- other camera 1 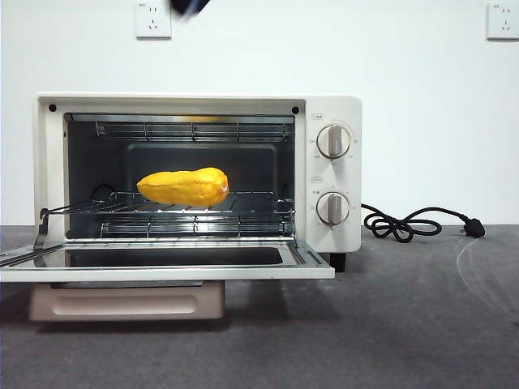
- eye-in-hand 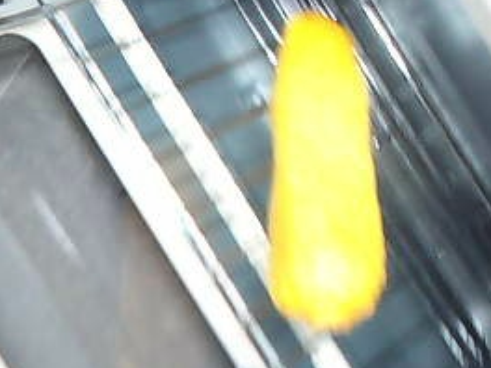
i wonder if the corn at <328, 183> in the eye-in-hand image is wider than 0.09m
No
